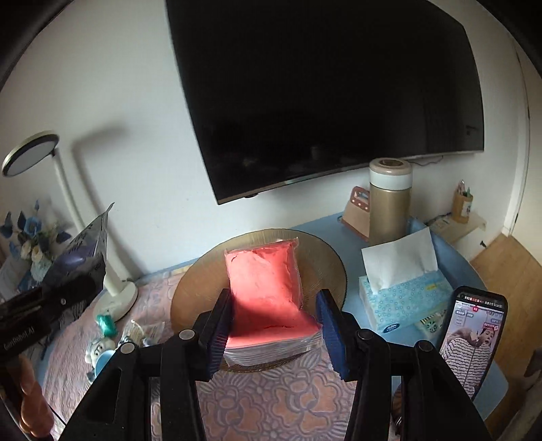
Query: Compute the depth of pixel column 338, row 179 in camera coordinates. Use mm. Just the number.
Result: 506
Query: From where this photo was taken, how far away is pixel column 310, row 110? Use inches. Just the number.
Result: 12.2
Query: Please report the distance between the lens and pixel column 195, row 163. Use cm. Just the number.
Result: 40.9
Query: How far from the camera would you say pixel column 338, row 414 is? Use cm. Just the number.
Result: 17.7
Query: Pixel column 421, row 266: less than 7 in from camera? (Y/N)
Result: N
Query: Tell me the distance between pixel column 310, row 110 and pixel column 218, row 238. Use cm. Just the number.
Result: 36.5
